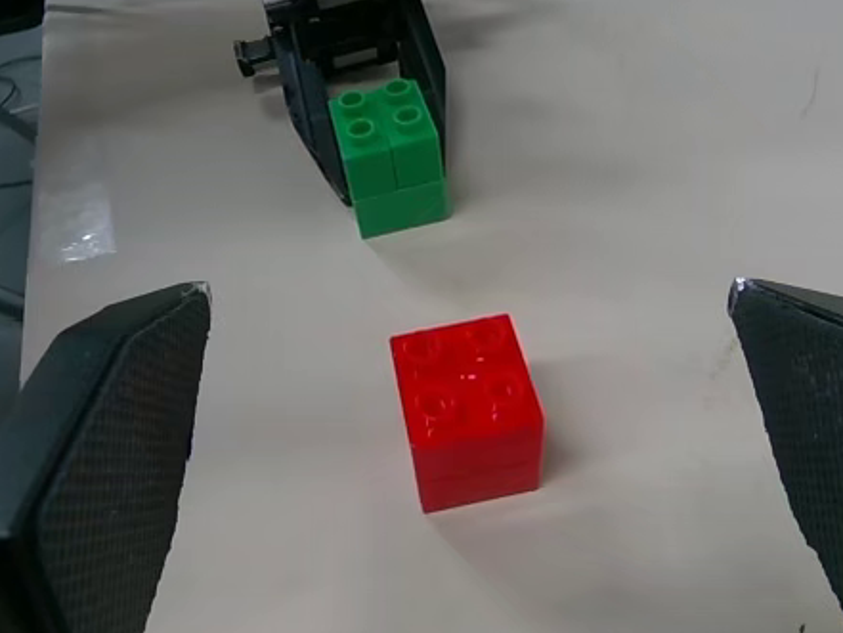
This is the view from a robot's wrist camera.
depth to the red cube at [467, 410]: 0.161 m
width of the red cube at [467, 410]: 0.028 m
